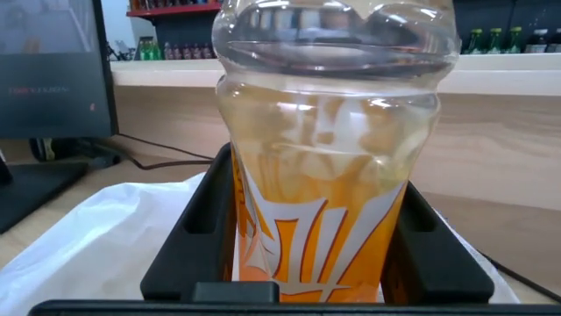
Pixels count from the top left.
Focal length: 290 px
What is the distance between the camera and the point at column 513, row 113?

0.318 m.

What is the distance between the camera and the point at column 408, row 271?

0.074 m.

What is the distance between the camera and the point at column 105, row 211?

0.135 m.

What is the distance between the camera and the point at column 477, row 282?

0.065 m.

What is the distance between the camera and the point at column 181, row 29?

1.931 m.

